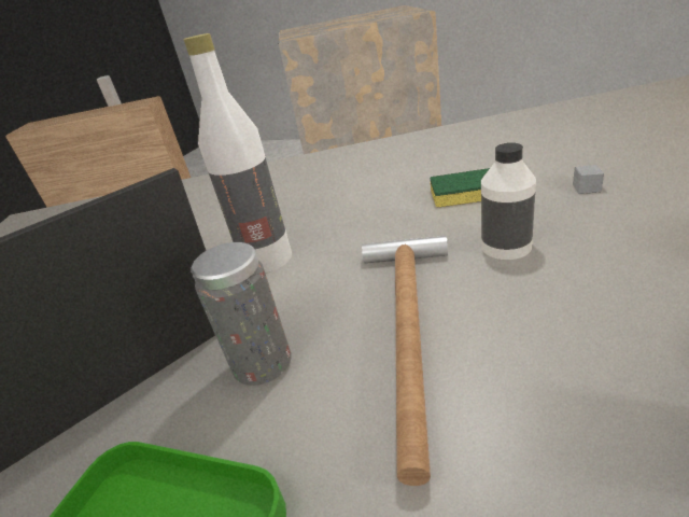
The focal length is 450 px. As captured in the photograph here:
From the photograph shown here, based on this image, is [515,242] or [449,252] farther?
[449,252]

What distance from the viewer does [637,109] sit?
910 millimetres

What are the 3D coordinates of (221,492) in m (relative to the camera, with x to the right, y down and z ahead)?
(-0.099, 0.188, 0.361)

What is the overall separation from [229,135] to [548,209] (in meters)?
0.450

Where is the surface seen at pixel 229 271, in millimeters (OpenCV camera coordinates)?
(-98, 11, 383)

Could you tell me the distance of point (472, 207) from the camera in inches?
27.09

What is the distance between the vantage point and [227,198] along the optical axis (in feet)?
1.881

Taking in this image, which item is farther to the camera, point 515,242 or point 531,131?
point 531,131

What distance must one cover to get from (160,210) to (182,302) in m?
0.109

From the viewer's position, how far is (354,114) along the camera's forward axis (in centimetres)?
168.9

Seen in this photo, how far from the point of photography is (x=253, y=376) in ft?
1.447

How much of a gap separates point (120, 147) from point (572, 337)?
1.644m

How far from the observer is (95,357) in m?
0.436

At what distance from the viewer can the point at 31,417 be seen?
16.40 inches

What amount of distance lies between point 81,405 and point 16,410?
0.179ft

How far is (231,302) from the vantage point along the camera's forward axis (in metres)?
0.392

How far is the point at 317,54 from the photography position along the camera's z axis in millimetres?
1566

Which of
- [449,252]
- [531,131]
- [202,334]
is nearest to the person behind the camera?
[202,334]

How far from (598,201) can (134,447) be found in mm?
646

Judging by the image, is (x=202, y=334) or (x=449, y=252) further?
(x=449, y=252)

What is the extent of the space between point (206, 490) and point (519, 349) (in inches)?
12.13

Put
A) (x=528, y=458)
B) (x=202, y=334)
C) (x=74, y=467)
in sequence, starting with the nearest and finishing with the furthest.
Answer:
(x=528, y=458)
(x=74, y=467)
(x=202, y=334)

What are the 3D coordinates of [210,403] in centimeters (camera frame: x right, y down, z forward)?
(-13.3, 14.4, 44.6)
